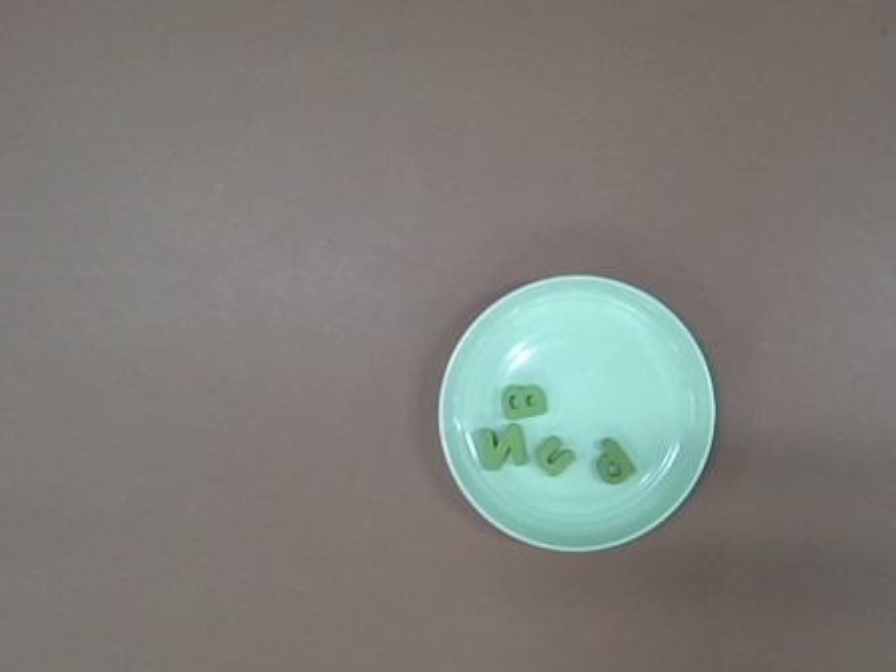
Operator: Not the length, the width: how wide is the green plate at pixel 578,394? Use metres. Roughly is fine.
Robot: It measures about 0.20 m.
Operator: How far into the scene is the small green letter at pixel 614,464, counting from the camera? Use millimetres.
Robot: Somewhere near 586 mm.
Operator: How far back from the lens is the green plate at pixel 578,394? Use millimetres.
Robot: Depth: 585 mm.
